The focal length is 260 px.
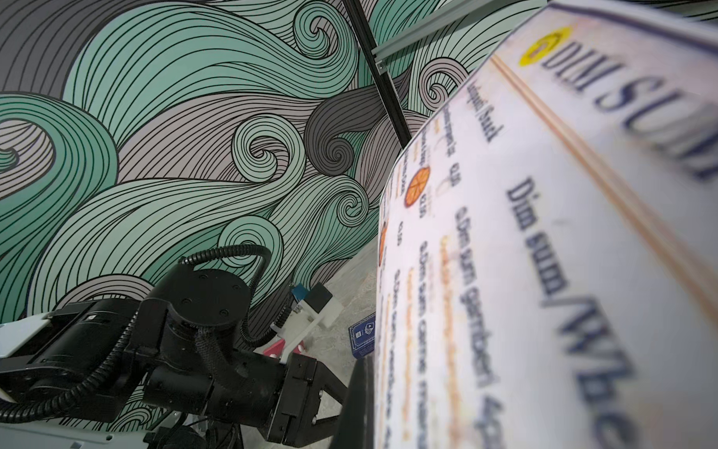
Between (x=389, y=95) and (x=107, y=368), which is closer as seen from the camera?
(x=107, y=368)

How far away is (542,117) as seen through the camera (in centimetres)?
6.1

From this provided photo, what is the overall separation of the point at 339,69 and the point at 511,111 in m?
0.71

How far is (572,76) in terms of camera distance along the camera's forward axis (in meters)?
0.06

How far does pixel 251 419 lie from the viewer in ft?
0.80

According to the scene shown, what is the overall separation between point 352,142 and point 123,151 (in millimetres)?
488

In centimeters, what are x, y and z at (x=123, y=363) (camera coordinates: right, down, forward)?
(-18.7, 10.3, 21.7)

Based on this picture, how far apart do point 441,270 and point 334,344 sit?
0.51 m

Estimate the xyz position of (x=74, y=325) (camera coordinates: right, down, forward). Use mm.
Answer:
(-229, 76, 222)

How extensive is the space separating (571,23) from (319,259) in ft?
2.34

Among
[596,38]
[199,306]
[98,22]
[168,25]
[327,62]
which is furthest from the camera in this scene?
[327,62]

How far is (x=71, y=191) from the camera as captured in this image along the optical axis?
1.513 ft

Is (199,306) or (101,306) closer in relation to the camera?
(199,306)

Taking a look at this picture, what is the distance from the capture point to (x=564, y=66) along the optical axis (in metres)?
0.06

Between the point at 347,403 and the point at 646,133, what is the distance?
0.283 ft

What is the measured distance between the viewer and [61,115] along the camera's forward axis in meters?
0.44

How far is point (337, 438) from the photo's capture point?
6.2 centimetres

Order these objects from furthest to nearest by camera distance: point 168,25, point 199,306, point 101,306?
point 168,25 → point 101,306 → point 199,306

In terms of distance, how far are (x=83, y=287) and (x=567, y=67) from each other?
27.66 inches

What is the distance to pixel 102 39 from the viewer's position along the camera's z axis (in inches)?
17.69

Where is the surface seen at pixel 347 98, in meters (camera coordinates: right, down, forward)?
(-0.028, -0.318, 0.712)

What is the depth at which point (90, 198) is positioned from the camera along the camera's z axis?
475 millimetres

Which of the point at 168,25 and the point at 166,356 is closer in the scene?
the point at 166,356
